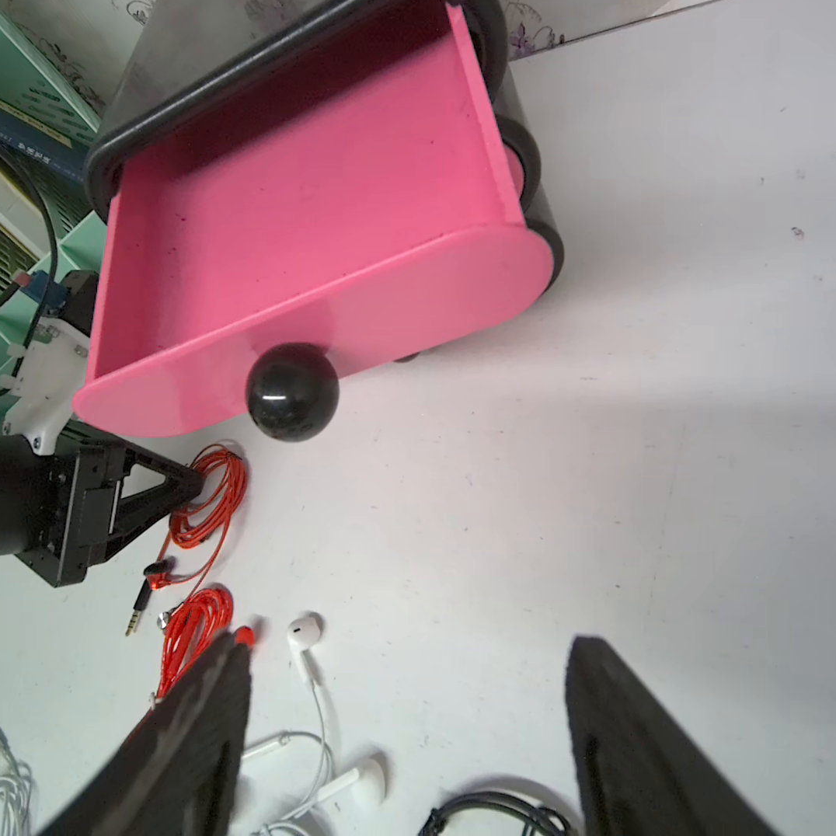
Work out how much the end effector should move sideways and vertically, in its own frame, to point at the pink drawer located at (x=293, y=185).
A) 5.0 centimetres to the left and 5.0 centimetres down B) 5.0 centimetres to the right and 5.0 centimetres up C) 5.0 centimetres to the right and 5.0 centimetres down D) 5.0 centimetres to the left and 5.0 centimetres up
D) 5.0 centimetres to the left and 5.0 centimetres up
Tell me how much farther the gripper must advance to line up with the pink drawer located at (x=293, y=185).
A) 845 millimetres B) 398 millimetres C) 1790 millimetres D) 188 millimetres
D) 188 millimetres
